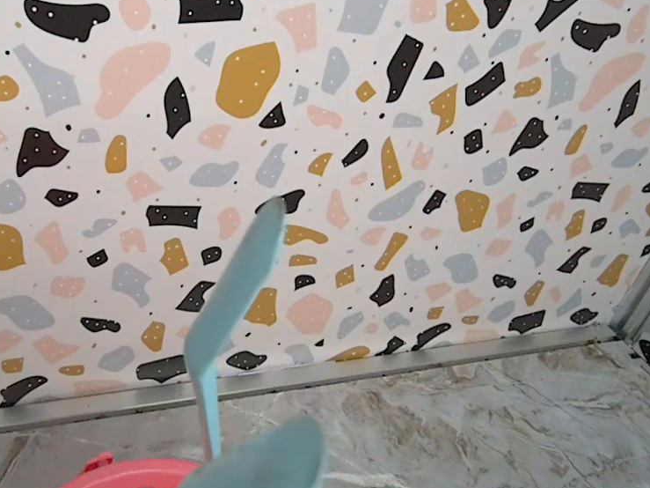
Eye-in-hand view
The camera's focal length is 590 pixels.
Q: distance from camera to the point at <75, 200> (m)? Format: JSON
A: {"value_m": 0.472}
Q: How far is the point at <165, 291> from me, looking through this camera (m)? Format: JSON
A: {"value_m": 0.573}
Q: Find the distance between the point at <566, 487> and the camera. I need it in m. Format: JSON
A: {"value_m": 0.686}
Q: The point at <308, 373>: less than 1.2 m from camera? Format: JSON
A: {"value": true}
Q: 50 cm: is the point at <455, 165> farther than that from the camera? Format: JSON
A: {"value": true}
